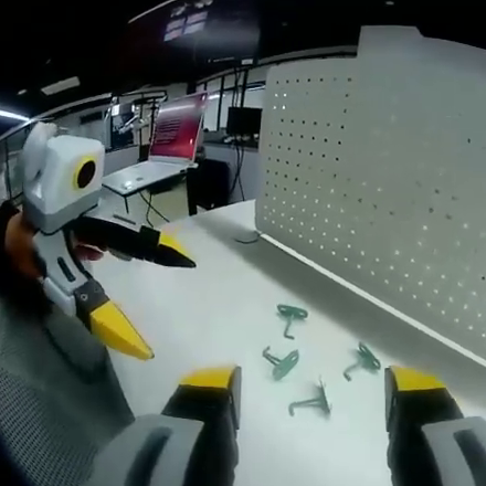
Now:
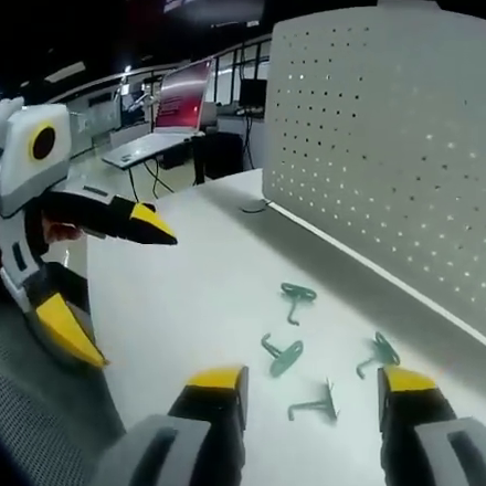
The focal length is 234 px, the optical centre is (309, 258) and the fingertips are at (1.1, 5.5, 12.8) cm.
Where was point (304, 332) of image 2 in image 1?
[299, 344]
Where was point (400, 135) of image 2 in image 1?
[384, 171]
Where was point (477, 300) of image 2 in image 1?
[447, 313]
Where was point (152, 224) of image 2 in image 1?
[177, 250]
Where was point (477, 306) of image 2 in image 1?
[447, 317]
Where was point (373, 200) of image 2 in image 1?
[354, 232]
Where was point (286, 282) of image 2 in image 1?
[281, 303]
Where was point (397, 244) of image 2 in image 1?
[374, 269]
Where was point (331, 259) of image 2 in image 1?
[319, 284]
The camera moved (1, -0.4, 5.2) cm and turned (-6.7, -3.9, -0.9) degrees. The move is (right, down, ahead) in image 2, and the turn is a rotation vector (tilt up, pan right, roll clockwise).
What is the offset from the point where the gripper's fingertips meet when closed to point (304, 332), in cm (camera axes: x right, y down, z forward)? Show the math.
Same point in image 1: (299, 344)
Lens distortion: too large to triangulate
Depth ~ 24.7 cm
Right of the camera ~ -0.5 cm
Down from the camera ~ 8.2 cm
Offset = (right, down, depth) - fingertips = (-0.5, 8.2, 24.7) - (1.1, 5.5, 12.8) = (-1.6, 2.7, 11.9) cm
Between the fingers? no
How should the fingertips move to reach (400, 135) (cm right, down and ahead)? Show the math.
Same point in image 1: (384, 171)
Lens distortion: too large to triangulate
Depth ~ 22.7 cm
Right of the camera ~ 10.4 cm
Down from the camera ~ -14.1 cm
Offset = (right, down, depth) - fingertips = (10.4, -14.1, 22.7) - (1.1, 5.5, 12.8) = (9.3, -19.6, 9.9) cm
Between the fingers? no
